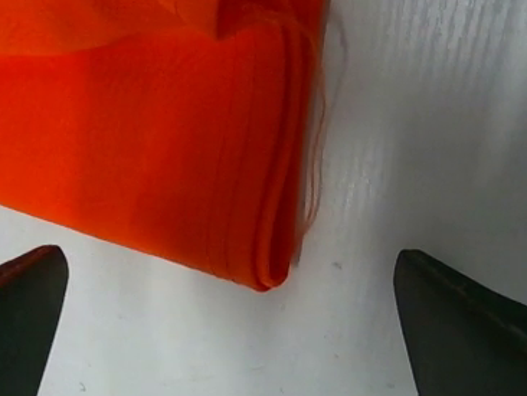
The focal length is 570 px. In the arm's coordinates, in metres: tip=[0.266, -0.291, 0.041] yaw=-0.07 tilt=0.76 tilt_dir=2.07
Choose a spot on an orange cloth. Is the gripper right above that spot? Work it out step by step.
Orange cloth: at (65, 32)
Where the gripper would land: (251, 245)
Gap right in the image ≈ -0.061 m
Gap up in the image ≈ 0.059 m
Image right, in the arm's axes = (cos(yaw), sin(yaw)) = (cos(-0.07), sin(-0.07)) = (0.998, -0.070)
Image up, in the arm's axes = (-sin(yaw), cos(yaw)) = (0.070, 0.998)
Move = gap right × image right + gap up × image up = -0.061 × (0.998, -0.070) + 0.059 × (0.070, 0.998) = (-0.057, 0.063) m
Target = tip + move = (0.266, -0.291) + (-0.057, 0.063) = (0.209, -0.228) m
Distance to move = √((-0.057)² + 0.063²) = 0.085 m
Lined up (within 0.02 m)? 0.085 ≥ 0.02, so no
